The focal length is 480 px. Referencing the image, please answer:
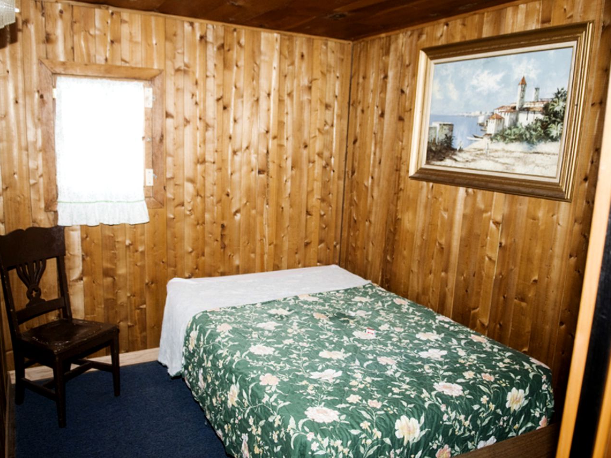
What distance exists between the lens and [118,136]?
3.27m

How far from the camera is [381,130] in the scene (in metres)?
3.69

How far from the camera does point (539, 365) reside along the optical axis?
2360mm

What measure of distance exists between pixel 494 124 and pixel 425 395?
1.64 metres

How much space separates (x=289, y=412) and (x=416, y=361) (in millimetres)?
773

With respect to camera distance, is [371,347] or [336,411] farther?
[371,347]

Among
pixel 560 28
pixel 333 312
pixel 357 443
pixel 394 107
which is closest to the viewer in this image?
pixel 357 443

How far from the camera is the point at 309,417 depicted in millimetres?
1846

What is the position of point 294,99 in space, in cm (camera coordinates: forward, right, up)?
(380, -9, 103)

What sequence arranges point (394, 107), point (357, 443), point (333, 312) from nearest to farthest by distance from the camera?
point (357, 443) < point (333, 312) < point (394, 107)

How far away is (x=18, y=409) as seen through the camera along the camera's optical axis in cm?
287

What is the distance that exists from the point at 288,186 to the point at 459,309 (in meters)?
1.62

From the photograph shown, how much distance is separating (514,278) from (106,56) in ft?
9.55

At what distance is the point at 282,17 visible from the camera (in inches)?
126

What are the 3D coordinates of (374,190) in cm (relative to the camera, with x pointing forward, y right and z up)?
(378, 55, 31)

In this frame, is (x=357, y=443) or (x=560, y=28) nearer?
(x=357, y=443)

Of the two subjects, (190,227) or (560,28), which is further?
(190,227)

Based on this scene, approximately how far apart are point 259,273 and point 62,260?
1.41 metres

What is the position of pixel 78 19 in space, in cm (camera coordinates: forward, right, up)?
(303, -145, 134)

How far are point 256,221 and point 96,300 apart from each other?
131 centimetres

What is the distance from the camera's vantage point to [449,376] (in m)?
2.21

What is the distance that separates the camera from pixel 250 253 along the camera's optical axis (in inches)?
151

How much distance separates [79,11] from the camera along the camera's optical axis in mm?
3020
